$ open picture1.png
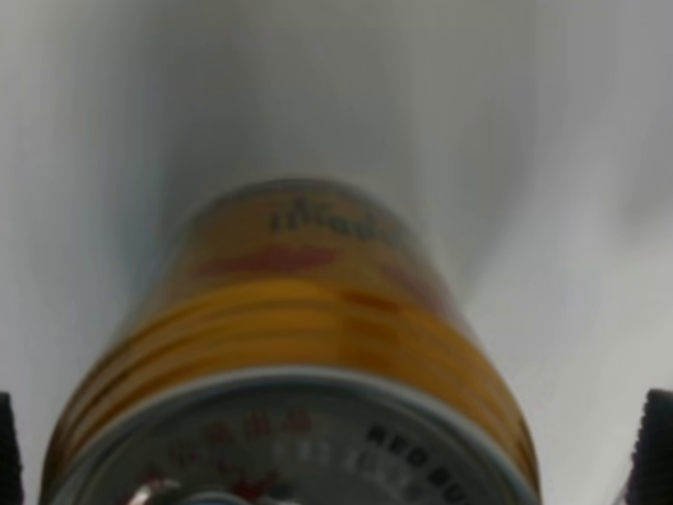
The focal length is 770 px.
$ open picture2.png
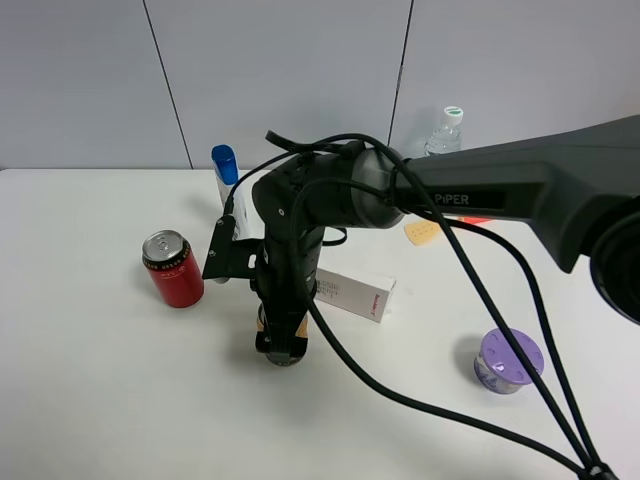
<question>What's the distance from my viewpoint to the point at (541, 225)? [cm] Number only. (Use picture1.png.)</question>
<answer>16.4</answer>
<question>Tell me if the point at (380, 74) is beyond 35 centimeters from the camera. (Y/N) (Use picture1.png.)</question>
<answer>N</answer>
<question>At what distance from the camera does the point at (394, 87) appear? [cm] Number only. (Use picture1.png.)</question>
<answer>15.6</answer>
